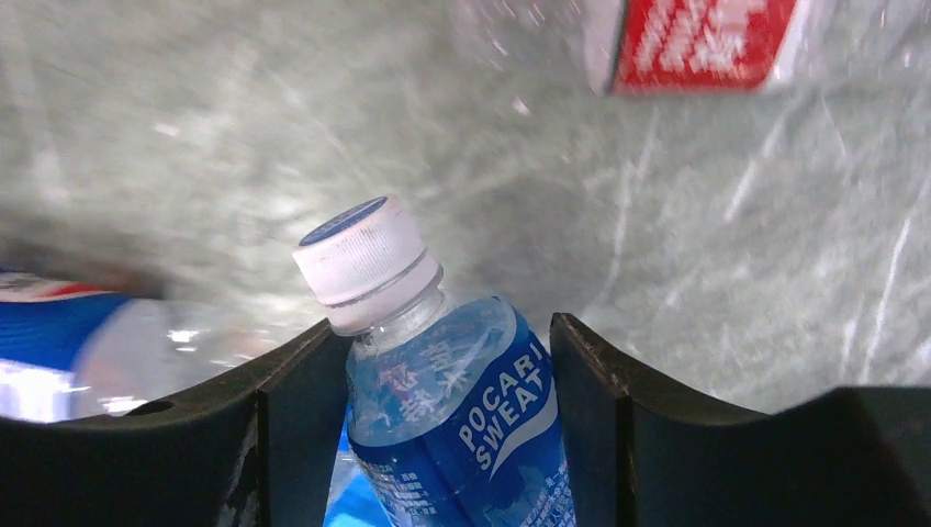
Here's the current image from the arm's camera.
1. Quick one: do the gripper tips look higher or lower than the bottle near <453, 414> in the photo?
higher
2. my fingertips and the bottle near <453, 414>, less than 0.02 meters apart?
no
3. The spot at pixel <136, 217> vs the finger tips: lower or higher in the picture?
higher
